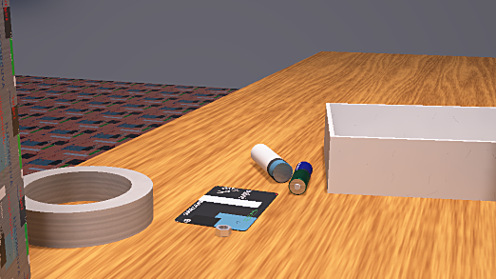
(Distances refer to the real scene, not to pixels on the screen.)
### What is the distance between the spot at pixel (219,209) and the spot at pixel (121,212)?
Roughly 8.7 cm.

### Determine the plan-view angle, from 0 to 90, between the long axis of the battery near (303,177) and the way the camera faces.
Roughly 11 degrees.

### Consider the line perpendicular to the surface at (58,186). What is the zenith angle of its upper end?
Roughly 90 degrees.

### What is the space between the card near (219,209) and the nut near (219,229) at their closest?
Roughly 0.4 cm.

